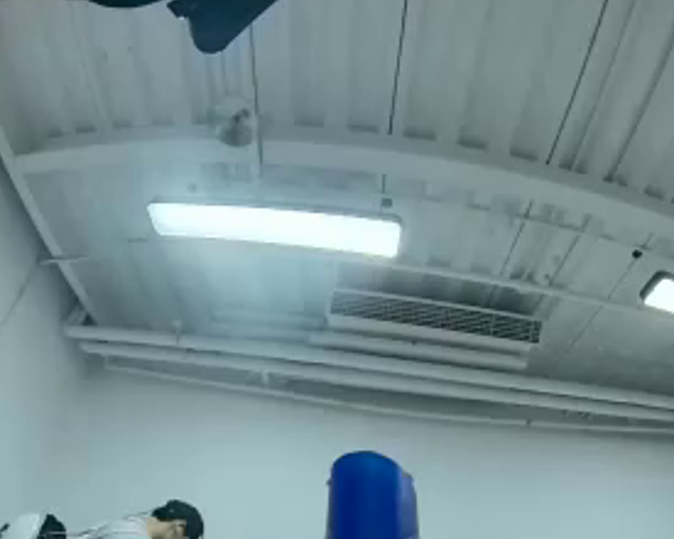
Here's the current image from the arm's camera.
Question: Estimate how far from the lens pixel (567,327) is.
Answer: About 219.0 centimeters

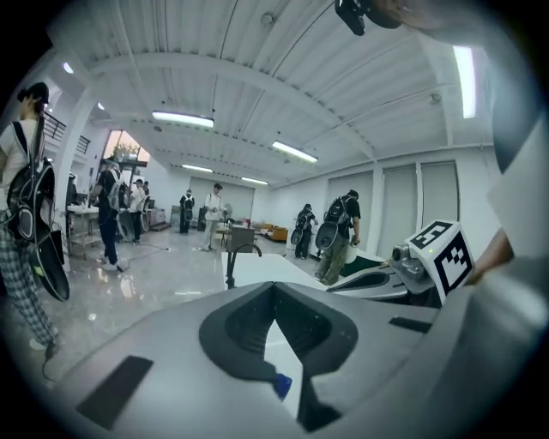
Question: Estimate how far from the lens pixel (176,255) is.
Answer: About 238.9 centimeters

